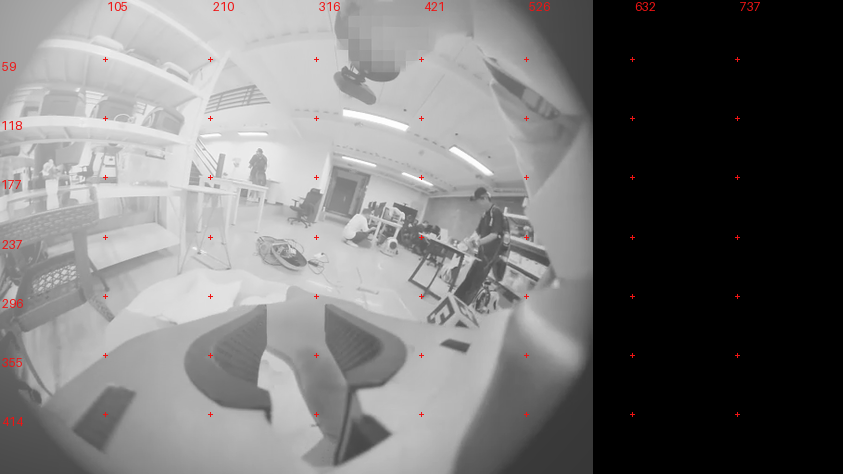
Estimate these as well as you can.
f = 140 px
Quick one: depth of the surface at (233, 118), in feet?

12.6 feet

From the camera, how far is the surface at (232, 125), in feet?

14.0 feet

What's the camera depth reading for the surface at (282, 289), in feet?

2.5 feet

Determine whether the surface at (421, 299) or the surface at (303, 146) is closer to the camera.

The surface at (421, 299)

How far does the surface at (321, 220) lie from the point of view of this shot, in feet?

18.2 feet

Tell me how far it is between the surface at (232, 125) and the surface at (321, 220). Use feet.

17.2 feet

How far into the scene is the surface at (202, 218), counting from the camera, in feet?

6.6 feet

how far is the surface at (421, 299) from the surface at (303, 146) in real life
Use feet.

16.7 feet

